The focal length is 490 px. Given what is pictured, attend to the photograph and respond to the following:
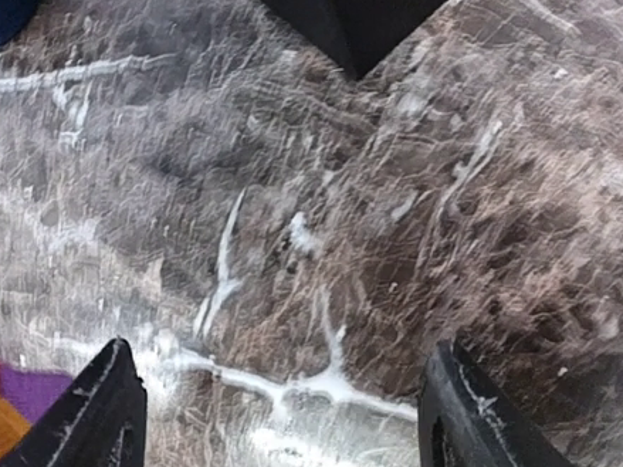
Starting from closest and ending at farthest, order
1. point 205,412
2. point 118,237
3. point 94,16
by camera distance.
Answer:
point 205,412, point 118,237, point 94,16

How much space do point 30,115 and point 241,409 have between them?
0.764ft

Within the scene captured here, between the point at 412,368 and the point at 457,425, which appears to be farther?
the point at 412,368

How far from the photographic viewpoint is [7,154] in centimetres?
28.1

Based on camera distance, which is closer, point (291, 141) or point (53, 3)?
point (291, 141)

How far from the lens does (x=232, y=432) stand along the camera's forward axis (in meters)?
0.213

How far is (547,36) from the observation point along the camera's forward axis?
209 millimetres

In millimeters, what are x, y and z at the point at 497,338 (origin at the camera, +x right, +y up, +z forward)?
(79, -45, 194)

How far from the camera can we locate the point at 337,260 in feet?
0.709

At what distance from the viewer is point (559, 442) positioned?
0.179 m

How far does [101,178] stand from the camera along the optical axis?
0.838 ft

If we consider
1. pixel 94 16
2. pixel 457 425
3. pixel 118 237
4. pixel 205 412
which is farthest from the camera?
pixel 94 16

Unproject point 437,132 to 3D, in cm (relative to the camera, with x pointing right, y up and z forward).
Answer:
(5.8, 4.5, 21.5)

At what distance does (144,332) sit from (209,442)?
6.4cm

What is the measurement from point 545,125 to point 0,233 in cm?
31.9

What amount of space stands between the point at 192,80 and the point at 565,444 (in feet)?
0.849

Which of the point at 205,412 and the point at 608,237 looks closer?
the point at 608,237

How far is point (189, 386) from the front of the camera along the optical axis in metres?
0.222

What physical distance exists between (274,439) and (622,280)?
0.556 feet

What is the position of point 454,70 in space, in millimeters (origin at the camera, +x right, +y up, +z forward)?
(70, 77, 218)

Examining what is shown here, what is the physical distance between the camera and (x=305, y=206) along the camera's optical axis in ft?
0.735

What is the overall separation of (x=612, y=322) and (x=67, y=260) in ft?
0.911

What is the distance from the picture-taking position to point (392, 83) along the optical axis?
0.736 feet
